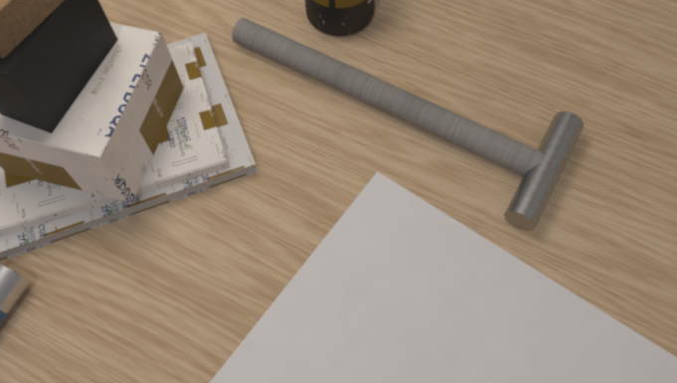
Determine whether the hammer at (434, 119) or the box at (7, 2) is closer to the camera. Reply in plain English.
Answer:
Of the two, the hammer at (434, 119) and the box at (7, 2), the one nearest the camera is the box.
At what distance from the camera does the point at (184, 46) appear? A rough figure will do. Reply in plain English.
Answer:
The depth of the point at (184, 46) is 60 cm.
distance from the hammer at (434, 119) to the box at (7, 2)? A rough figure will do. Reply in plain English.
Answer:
The Euclidean distance from the hammer at (434, 119) to the box at (7, 2) measures 33 cm.
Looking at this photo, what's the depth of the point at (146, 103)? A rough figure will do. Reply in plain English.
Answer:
The estimated depth of the point at (146, 103) from the camera is 52 cm.
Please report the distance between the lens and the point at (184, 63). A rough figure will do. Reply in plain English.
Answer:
The distance from the camera to the point at (184, 63) is 59 cm.
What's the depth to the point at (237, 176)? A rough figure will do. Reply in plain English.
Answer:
The point at (237, 176) appears at a camera distance of 57 cm.
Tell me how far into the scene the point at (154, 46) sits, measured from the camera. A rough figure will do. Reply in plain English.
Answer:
From the lens, the point at (154, 46) is about 51 cm away.
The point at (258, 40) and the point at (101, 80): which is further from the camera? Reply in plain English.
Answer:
Of the pair the point at (258, 40) and the point at (101, 80), the one farther out is the point at (258, 40).
